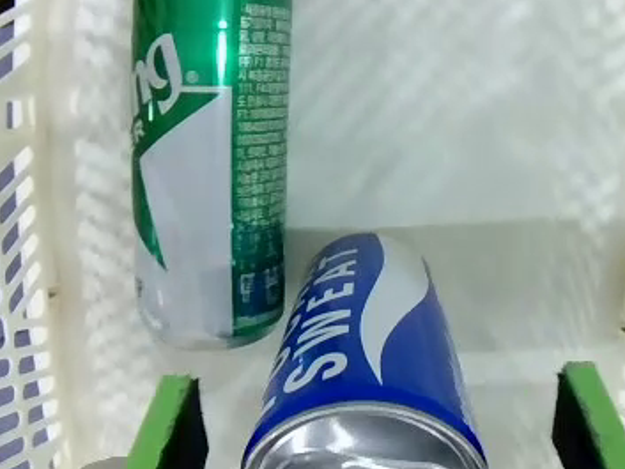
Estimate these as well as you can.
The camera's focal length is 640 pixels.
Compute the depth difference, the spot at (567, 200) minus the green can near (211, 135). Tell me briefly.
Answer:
Roughly 1.5 inches.
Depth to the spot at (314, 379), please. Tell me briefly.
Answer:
Roughly 5.1 inches from the viewpoint.
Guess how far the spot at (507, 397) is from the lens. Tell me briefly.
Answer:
The depth is 9.9 inches.
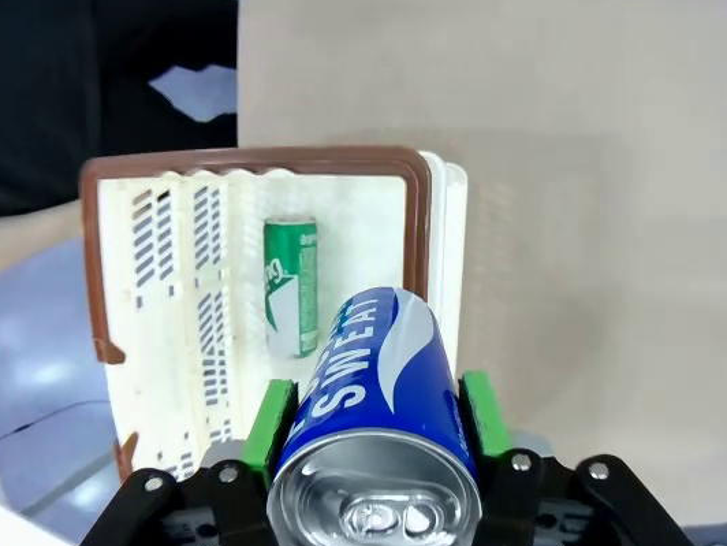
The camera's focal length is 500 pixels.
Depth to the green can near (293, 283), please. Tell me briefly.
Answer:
Roughly 18.0 inches from the viewpoint.
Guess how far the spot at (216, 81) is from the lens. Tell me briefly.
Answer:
The depth is 53.0 inches.
